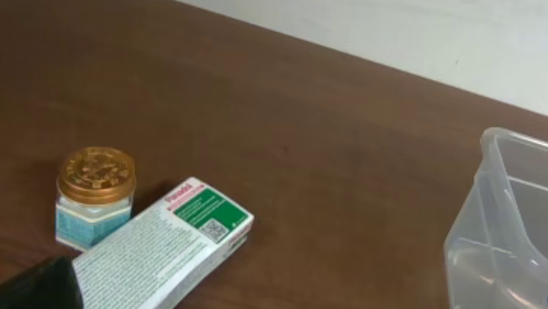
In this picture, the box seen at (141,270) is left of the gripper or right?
left
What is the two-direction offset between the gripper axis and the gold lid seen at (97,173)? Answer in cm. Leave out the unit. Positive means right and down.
-12.2, 7.8
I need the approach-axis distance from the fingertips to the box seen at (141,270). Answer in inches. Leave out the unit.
4.5
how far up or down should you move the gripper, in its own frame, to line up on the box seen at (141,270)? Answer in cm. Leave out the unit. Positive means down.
11.2
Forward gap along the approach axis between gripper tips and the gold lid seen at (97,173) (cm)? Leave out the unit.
15.1
